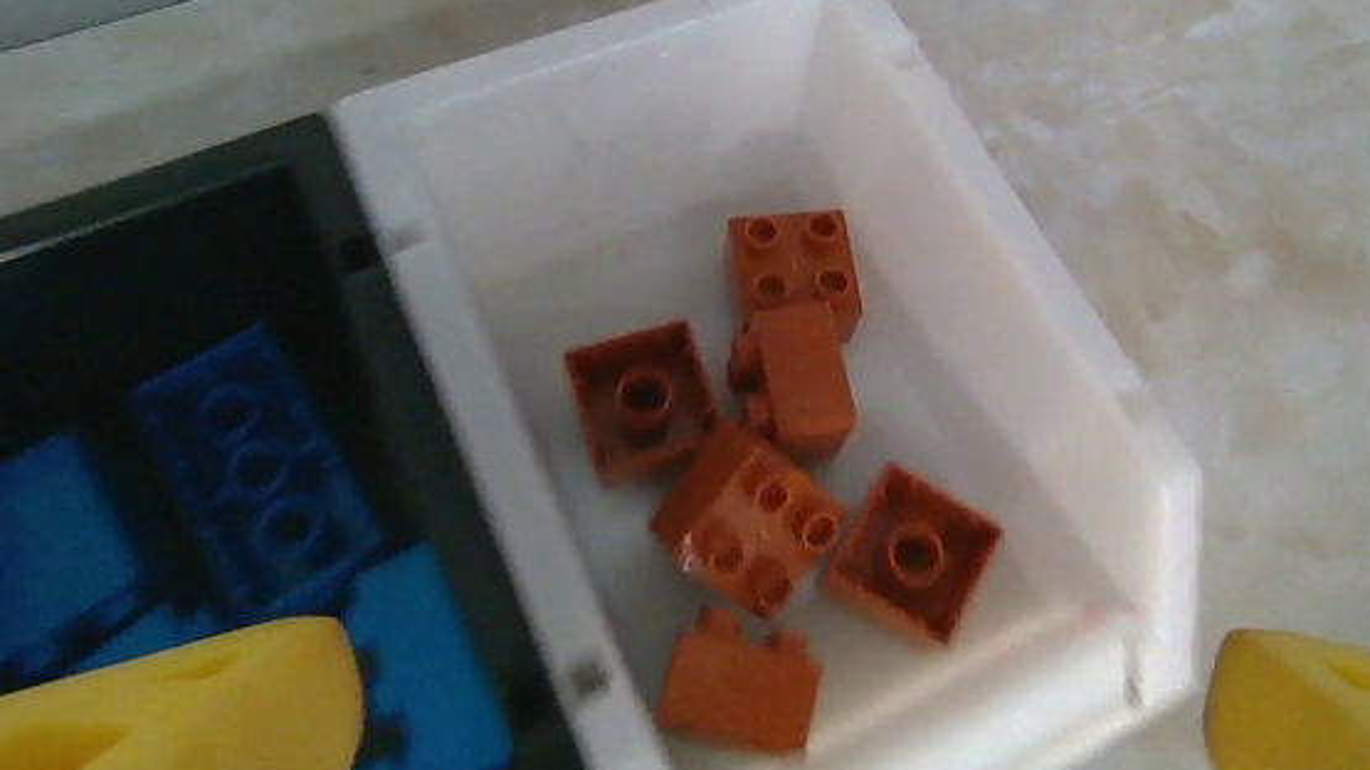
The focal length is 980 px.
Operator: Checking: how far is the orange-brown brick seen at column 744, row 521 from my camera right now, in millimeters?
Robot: 217 mm.
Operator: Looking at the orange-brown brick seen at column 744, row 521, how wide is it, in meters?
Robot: 0.036 m.
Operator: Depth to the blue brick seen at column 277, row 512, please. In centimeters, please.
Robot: 21.4 cm.
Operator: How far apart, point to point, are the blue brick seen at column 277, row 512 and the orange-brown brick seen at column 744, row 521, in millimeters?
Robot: 104 mm.
